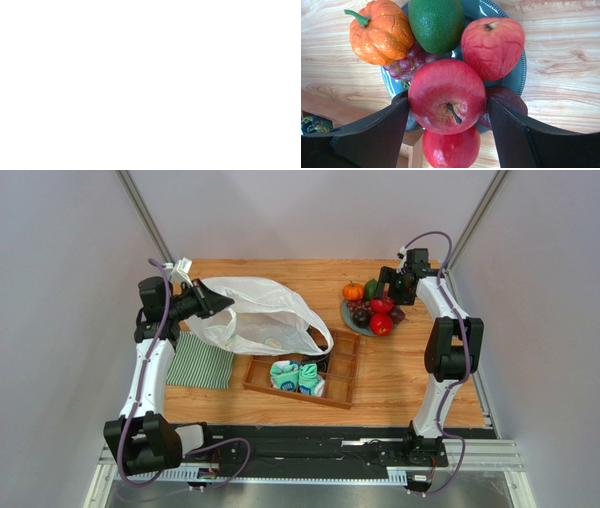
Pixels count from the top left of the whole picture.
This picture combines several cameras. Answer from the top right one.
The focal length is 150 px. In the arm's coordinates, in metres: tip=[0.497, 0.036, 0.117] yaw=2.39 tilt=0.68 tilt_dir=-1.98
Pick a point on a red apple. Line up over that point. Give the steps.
Red apple: pixel (441, 84)
Where the gripper would land: (448, 100)
Error right in the image ≈ -0.001 m
Error up in the image ≈ 0.021 m
Image right, in the arm's axes = (cos(yaw), sin(yaw)) = (cos(2.39), sin(2.39)) = (-0.731, 0.683)
Image up, in the arm's axes = (-sin(yaw), cos(yaw)) = (-0.683, -0.731)
Move = error right × image right + error up × image up = -0.001 × (-0.731, 0.683) + 0.021 × (-0.683, -0.731) = (-0.014, -0.016) m
Goal = tip + move = (0.497, 0.036) + (-0.014, -0.016) = (0.483, 0.020) m
Length of the move = √((-0.014)² + (-0.016)²) = 0.021 m
Lined up to begin with (within 0.02 m)? 0.021 ≥ 0.02, so no
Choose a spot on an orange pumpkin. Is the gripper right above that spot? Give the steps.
Orange pumpkin: pixel (383, 33)
Where the gripper would land: (448, 100)
Error right in the image ≈ -0.073 m
Error up in the image ≈ 0.067 m
Image right, in the arm's axes = (cos(yaw), sin(yaw)) = (cos(2.39), sin(2.39)) = (-0.731, 0.683)
Image up, in the arm's axes = (-sin(yaw), cos(yaw)) = (-0.683, -0.731)
Move = error right × image right + error up × image up = -0.073 × (-0.731, 0.683) + 0.067 × (-0.683, -0.731) = (0.008, -0.099) m
Goal = tip + move = (0.497, 0.036) + (0.008, -0.099) = (0.505, -0.063) m
Length of the move = √(0.008² + (-0.099)²) = 0.099 m
Lined up (within 0.02 m)? 0.099 ≥ 0.02, so no
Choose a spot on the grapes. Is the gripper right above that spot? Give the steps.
Grapes: pixel (402, 66)
Where the gripper would land: (448, 100)
Error right in the image ≈ -0.076 m
Error up in the image ≈ 0.027 m
Image right, in the arm's axes = (cos(yaw), sin(yaw)) = (cos(2.39), sin(2.39)) = (-0.731, 0.683)
Image up, in the arm's axes = (-sin(yaw), cos(yaw)) = (-0.683, -0.731)
Move = error right × image right + error up × image up = -0.076 × (-0.731, 0.683) + 0.027 × (-0.683, -0.731) = (0.037, -0.072) m
Goal = tip + move = (0.497, 0.036) + (0.037, -0.072) = (0.534, -0.036) m
Length of the move = √(0.037² + (-0.072)²) = 0.081 m
Lined up (within 0.02 m)? 0.081 ≥ 0.02, so no
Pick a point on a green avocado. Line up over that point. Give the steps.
Green avocado: pixel (436, 24)
Where the gripper would land: (448, 100)
Error right in the image ≈ -0.017 m
Error up in the image ≈ 0.075 m
Image right, in the arm's axes = (cos(yaw), sin(yaw)) = (cos(2.39), sin(2.39)) = (-0.731, 0.683)
Image up, in the arm's axes = (-sin(yaw), cos(yaw)) = (-0.683, -0.731)
Move = error right × image right + error up × image up = -0.017 × (-0.731, 0.683) + 0.075 × (-0.683, -0.731) = (-0.039, -0.066) m
Goal = tip + move = (0.497, 0.036) + (-0.039, -0.066) = (0.458, -0.030) m
Length of the move = √((-0.039)² + (-0.066)²) = 0.077 m
Lined up to begin with (within 0.02 m)? 0.077 ≥ 0.02, so no
